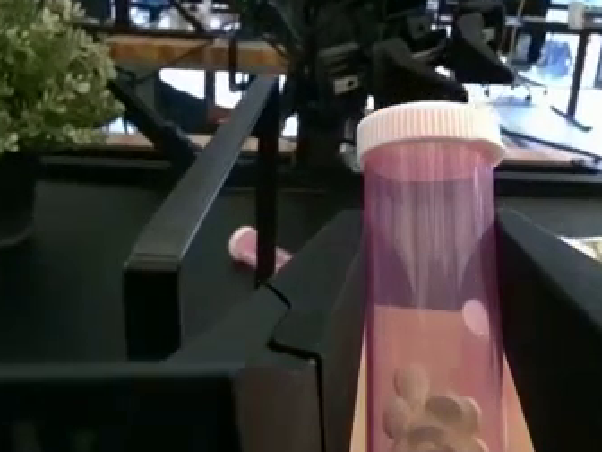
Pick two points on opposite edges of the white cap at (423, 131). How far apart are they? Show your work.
True span ~ 2.5 cm
Edges: (355, 137), (498, 126)
Apparent span = sqrt((498 - 355)**2 + (137 - 126)**2) = 143 px
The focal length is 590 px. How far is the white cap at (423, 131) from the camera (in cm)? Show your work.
Depth = focal length * true span / apparent span = 590 * 2.5 / 143 = 10.3 cm
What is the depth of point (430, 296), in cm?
9.0
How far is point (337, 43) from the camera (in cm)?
49.9
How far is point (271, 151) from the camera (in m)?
0.293
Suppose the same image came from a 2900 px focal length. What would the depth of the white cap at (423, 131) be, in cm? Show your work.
Depth = focal length * true span / apparent span = 2900 * 2.5 / 143 = 50.7 cm
